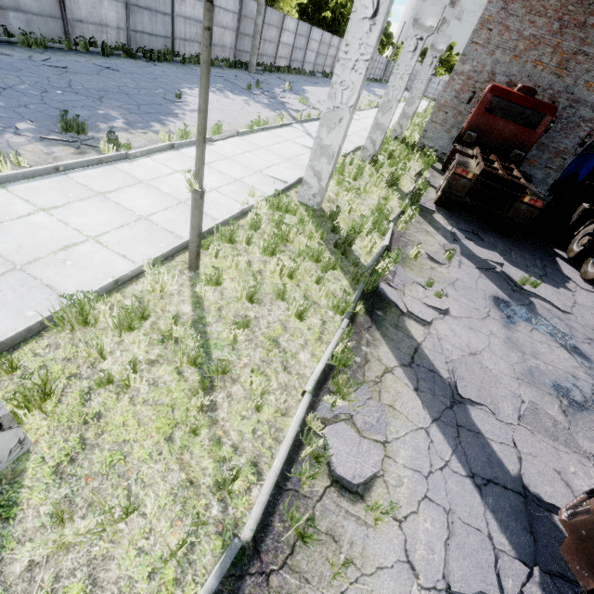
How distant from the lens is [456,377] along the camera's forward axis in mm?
4422

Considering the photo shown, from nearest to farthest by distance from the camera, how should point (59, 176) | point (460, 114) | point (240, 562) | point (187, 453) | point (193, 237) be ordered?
point (240, 562) → point (187, 453) → point (193, 237) → point (59, 176) → point (460, 114)

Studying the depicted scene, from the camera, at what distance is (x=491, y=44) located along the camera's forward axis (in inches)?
560

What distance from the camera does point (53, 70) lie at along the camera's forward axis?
9.83m

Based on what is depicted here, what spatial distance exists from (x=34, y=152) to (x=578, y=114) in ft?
70.0

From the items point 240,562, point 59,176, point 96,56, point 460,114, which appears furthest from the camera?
point 460,114

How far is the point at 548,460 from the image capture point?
382 cm

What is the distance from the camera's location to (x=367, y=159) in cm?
1198

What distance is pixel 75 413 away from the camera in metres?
2.79

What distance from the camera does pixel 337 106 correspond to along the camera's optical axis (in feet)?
20.2

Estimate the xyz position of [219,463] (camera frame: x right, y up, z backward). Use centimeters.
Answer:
(-73, -158, -282)

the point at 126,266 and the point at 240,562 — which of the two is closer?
the point at 240,562

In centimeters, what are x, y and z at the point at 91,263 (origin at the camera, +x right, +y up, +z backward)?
(-290, 48, -419)

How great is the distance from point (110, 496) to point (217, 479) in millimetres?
848

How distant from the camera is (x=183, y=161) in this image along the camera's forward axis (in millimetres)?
7465

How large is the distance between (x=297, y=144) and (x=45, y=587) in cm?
1226

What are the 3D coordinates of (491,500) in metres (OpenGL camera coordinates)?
(2.14, -2.25, -3.28)

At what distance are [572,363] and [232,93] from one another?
661 inches

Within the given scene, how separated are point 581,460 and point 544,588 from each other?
205cm

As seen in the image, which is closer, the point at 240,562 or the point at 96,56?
the point at 240,562

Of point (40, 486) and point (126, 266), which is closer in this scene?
point (40, 486)

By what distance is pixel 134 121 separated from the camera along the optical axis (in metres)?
8.50

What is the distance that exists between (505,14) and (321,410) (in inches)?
777
